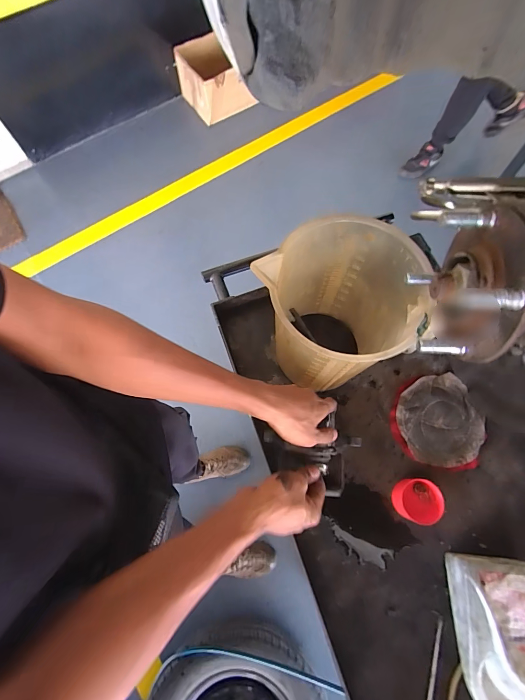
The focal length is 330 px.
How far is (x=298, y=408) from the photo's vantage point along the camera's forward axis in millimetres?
415

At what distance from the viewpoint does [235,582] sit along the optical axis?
1282mm

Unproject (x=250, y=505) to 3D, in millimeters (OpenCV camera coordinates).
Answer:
(-14, 186, 392)

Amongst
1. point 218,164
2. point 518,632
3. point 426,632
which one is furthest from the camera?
point 218,164

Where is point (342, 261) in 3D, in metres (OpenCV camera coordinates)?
(0.126, -0.138, 0.510)

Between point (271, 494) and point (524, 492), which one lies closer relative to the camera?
point (271, 494)

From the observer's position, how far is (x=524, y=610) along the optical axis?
0.457 meters

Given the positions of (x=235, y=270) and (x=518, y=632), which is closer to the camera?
(x=518, y=632)

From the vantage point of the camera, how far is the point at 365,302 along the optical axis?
1.870 ft

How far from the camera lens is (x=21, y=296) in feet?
0.953

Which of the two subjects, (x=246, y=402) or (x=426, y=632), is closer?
(x=246, y=402)

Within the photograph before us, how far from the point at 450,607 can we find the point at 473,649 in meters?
0.061

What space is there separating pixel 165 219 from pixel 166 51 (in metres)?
1.005

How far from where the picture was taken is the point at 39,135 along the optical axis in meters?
1.800

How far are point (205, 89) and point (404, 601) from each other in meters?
2.278

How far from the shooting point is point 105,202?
204.8 cm

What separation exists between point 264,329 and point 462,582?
520mm

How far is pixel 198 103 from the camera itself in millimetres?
1924

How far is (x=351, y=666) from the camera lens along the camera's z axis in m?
0.486

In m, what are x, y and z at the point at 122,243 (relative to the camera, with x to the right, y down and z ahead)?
(-0.712, -0.541, 1.667)

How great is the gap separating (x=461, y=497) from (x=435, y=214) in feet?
1.613

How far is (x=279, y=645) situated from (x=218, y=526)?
0.997 meters

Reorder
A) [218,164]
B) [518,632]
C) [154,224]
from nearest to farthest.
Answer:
[518,632] < [154,224] < [218,164]
